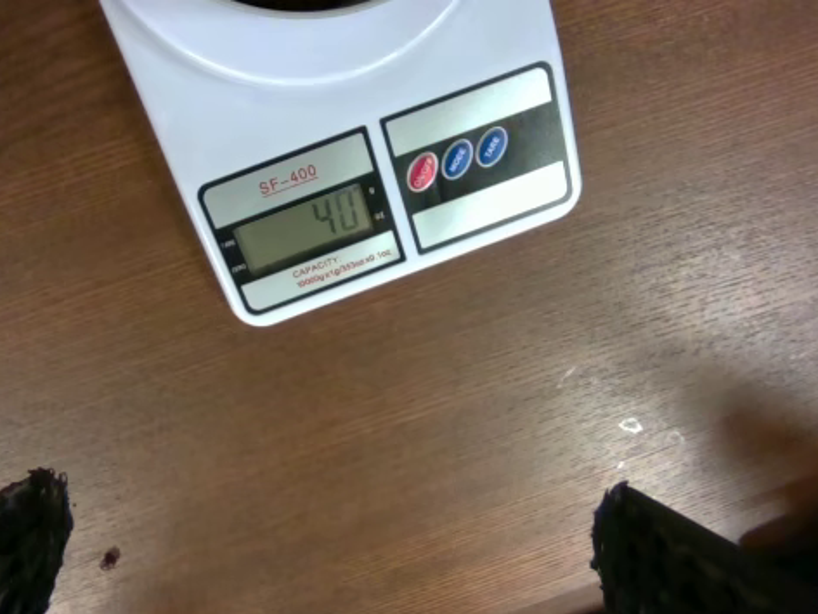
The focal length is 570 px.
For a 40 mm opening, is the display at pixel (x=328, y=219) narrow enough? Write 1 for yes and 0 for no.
1

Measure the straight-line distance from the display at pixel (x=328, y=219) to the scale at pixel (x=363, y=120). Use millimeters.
Close to 39 mm.

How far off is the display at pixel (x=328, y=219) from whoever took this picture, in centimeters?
The camera is 22.1 cm from the display at pixel (x=328, y=219).

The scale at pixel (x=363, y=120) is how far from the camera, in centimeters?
It's roughly 21.0 cm from the lens.

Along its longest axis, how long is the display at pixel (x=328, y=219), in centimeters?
5.2 cm, roughly.

